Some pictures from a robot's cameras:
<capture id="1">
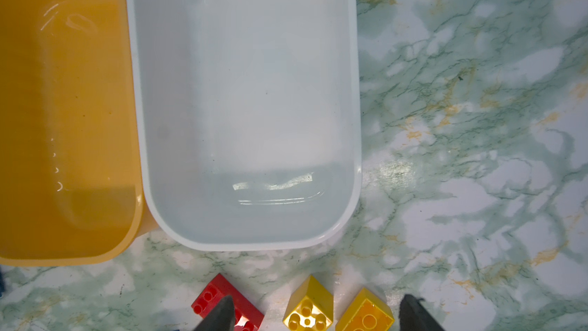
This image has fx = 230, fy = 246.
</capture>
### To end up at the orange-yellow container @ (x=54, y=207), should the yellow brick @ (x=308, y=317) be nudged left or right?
left

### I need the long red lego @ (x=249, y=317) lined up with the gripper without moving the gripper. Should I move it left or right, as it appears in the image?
right

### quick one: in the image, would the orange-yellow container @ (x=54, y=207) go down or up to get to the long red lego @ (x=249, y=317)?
down

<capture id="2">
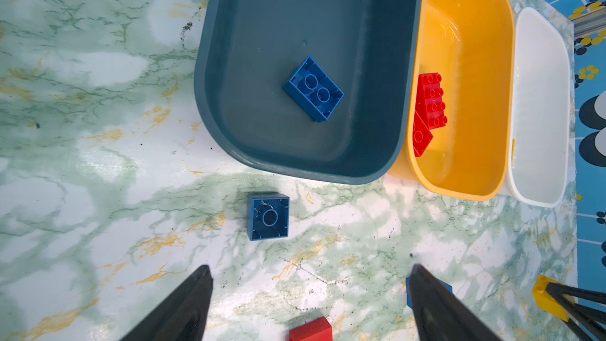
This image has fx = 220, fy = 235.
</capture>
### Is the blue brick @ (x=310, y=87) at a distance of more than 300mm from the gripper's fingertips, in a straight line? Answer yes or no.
No

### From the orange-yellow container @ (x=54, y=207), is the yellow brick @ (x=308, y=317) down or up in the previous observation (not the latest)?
down

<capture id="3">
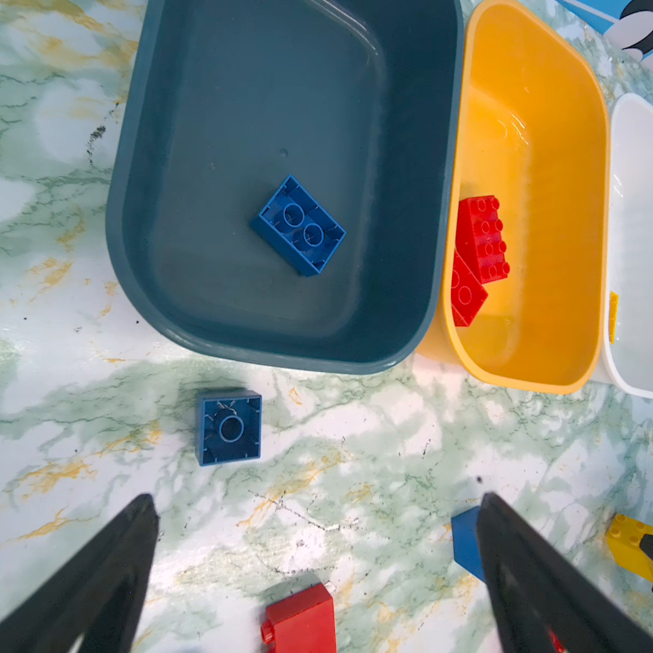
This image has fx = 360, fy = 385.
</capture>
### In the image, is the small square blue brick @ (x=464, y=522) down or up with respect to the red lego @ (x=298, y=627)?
up

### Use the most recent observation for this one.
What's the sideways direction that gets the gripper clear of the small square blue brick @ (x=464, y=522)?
left

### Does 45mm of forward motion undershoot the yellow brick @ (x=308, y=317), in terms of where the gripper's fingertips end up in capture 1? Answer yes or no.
Yes

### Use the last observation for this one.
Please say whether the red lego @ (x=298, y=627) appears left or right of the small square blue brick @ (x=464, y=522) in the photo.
left

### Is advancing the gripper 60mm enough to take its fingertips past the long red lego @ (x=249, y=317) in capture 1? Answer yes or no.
No

